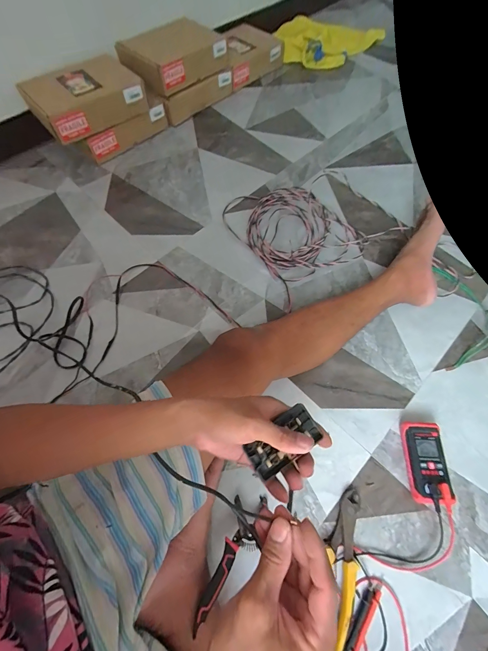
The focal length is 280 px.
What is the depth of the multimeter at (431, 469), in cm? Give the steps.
Endpoints: (409, 421), (429, 505)
Actual size ≈ 14.3 cm
Size in pixels = √((429 - 409)² + (505 - 421)²) = 86 px
Depth = focal length · actual size / size in pixels = 280 · 14.3 / 86 = 46.6 cm
